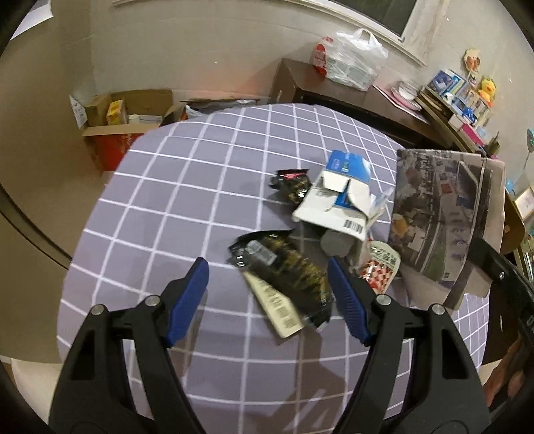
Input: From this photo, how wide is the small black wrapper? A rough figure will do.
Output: ~31 millimetres
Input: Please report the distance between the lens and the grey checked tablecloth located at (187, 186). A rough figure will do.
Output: ~171 millimetres
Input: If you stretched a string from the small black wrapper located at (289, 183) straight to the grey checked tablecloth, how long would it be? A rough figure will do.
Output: ~90 millimetres
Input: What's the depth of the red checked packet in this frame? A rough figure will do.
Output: ~145 millimetres
